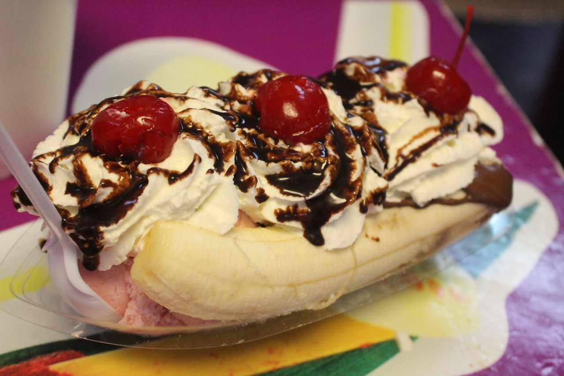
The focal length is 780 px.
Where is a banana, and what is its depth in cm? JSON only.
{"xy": [286, 262], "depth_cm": 25.2}
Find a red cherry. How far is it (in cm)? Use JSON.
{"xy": [441, 79], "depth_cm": 29.6}
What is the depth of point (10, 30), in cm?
29.8
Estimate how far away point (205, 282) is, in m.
0.240
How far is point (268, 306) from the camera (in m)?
0.253
